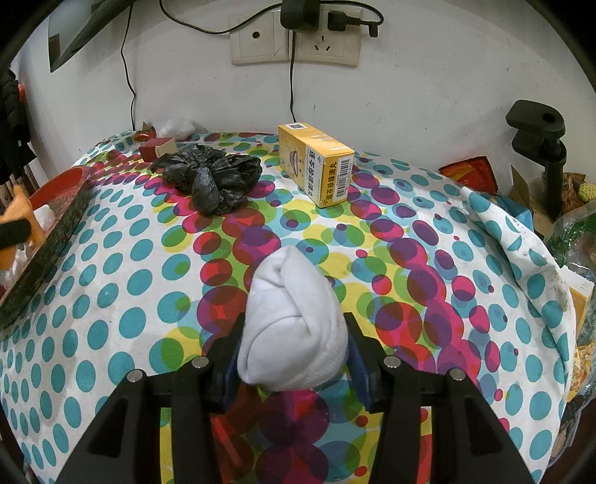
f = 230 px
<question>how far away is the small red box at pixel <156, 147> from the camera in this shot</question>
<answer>24.9 centimeters</answer>
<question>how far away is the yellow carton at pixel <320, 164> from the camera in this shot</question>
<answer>16.4 centimeters</answer>
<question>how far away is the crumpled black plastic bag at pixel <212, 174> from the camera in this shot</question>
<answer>18.0 centimeters</answer>
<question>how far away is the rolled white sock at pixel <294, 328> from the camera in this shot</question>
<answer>7.5 centimeters</answer>
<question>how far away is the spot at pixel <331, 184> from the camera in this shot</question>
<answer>17.8 centimeters</answer>
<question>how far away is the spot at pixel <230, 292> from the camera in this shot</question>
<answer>14.2 centimeters</answer>
